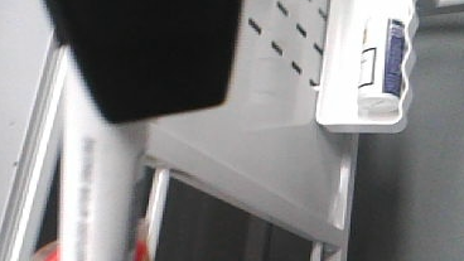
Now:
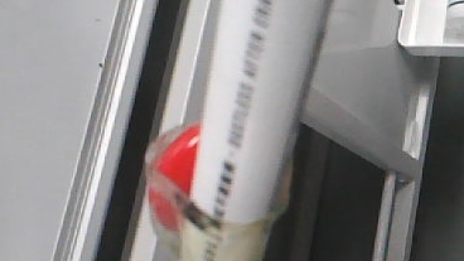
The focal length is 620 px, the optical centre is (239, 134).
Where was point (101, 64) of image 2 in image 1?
[16, 163]
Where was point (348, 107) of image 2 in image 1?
[269, 184]
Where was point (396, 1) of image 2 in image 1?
[312, 83]
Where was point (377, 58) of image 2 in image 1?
[298, 136]
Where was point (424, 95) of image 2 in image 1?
[346, 168]
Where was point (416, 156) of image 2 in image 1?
[341, 227]
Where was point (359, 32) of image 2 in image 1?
[277, 114]
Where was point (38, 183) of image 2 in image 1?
out of view
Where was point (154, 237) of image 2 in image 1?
out of view
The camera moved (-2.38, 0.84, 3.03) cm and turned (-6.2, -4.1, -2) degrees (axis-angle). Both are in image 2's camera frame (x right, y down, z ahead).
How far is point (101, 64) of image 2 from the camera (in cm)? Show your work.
In image 1: (16, 163)
Lens distortion: small
With the camera's turn undone = (16, 163) rotated by (6.2, 4.1, 2) degrees = (65, 89)
Disparity in x = 65 - 101 = -36 px
Pixels from centre = 65 - 239 = -174 px
Depth = (focal length * move right - pixels from centre * move ahead) / disparity = (620 * (-2.38) - (-174) * 3.03) / (-36) = (-1475.6 - (-527.22)) / (-36) = -948.38 / (-36) = 26.3 cm
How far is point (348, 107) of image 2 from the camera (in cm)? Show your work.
In image 1: (269, 184)
Lens distortion: small
With the camera's turn undone = (269, 184) rotated by (6.2, 4.1, 2) degrees = (313, 119)
Disparity in x = 313 - 348 = -35 px
Pixels from centre = 313 - 239 = 74 px
Depth = (focal length * move right - pixels from centre * move ahead) / disparity = (620 * (-2.38) - 74 * 3.03) / (-35) = (-1475.6 - 224.22) / (-35) = -1699.82 / (-35) = 48.6 cm
